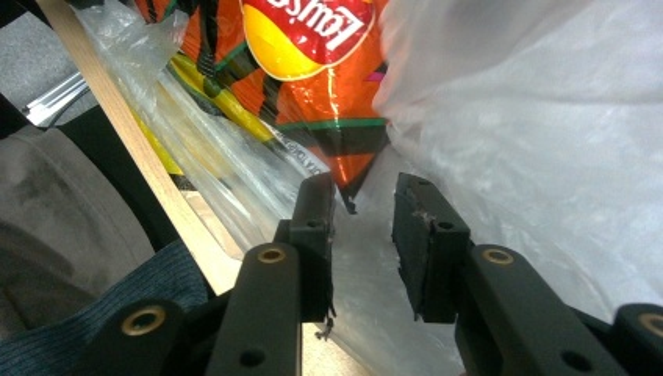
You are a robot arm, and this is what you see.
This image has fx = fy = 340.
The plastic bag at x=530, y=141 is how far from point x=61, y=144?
11.3 inches
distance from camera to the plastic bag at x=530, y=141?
5.6 inches
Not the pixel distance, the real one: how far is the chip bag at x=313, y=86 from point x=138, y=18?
5.3 inches
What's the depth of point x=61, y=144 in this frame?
9.3 inches
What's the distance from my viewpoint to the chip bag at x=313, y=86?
3.7 inches
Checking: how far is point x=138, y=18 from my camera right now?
6.8 inches
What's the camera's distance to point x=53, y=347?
7.1 inches
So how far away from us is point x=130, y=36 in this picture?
7.0 inches
